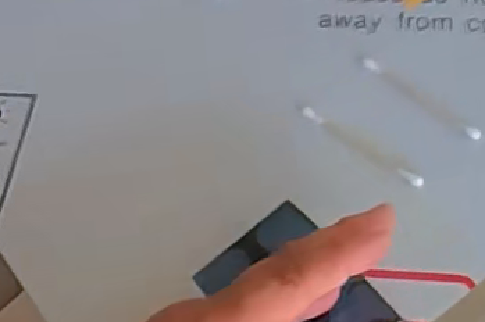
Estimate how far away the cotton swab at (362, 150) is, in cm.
39.2
